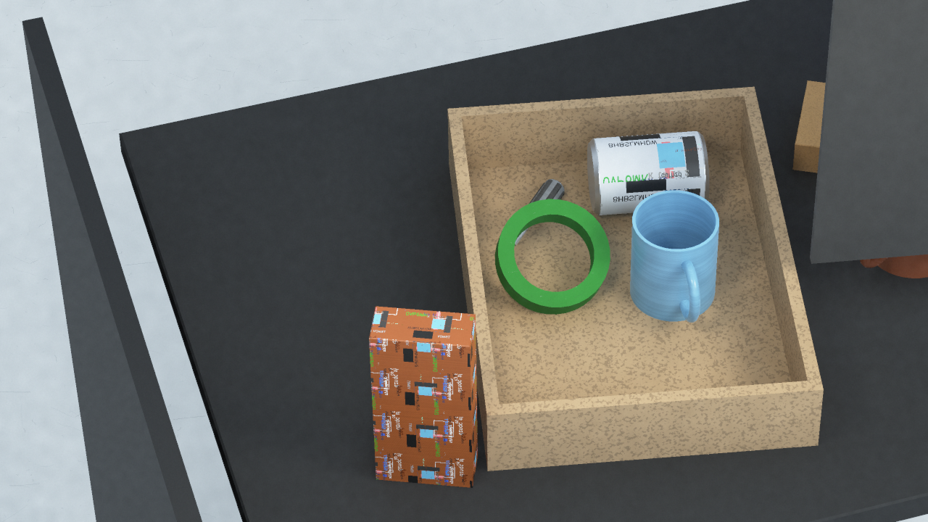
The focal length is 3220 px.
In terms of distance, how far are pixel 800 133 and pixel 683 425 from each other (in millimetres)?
407

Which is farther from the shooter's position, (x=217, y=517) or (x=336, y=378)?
(x=217, y=517)

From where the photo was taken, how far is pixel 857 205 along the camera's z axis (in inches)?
113.42

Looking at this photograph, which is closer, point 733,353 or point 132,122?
point 733,353

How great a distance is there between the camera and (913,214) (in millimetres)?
2896

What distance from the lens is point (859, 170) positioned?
9.350 feet

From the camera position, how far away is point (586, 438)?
9.427 feet

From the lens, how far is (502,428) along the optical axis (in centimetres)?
285.3

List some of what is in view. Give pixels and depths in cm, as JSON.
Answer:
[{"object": "mug", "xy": [673, 255], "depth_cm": 295.2}]

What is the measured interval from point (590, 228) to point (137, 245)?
1.47m

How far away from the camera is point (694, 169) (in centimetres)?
306.7

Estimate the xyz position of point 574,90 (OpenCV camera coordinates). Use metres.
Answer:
(0.111, -0.171, 3.244)

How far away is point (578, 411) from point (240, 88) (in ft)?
6.05

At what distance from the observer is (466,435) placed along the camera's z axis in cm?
282.8

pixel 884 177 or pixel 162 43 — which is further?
pixel 162 43

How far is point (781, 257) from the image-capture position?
116.98 inches

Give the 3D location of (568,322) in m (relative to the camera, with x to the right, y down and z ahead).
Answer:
(0.098, 0.057, 3.016)

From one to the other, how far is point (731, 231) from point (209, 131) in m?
0.53
